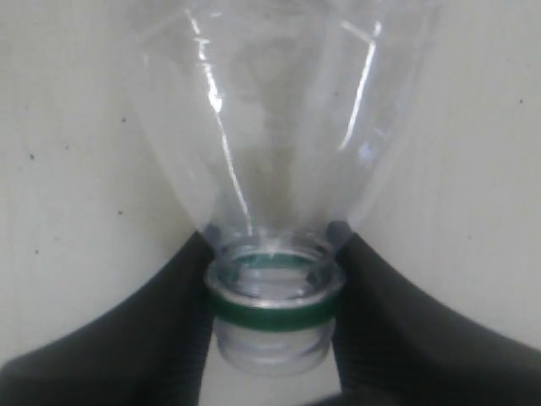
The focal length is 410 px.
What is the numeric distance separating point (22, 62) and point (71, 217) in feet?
0.157

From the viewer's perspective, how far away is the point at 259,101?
0.127 m

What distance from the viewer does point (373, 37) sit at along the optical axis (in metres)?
0.124

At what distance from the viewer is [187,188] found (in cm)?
13.3

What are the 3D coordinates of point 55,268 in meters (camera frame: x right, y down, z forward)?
(-0.067, 0.027, 0.133)

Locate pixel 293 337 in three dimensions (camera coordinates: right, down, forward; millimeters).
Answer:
(6, 37, 101)

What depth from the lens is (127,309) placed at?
8.1 cm

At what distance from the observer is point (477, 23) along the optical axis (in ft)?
0.397

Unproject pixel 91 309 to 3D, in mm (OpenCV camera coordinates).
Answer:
(-57, 40, 134)

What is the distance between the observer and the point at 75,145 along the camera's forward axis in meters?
0.127

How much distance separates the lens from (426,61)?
124 mm

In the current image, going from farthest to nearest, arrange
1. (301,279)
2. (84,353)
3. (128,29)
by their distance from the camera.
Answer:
1. (128,29)
2. (301,279)
3. (84,353)

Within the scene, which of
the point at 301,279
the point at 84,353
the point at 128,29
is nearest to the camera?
the point at 84,353

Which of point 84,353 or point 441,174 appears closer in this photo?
point 84,353

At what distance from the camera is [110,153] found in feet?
0.422

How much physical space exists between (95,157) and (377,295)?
9.2cm

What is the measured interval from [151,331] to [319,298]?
0.041m

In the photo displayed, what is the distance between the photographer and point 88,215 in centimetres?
13.0

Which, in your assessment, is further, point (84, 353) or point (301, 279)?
point (301, 279)

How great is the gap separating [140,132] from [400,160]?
0.265 feet

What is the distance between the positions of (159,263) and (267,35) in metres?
0.078

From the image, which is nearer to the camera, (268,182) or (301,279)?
(301,279)

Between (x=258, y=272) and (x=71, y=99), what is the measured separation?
76 mm
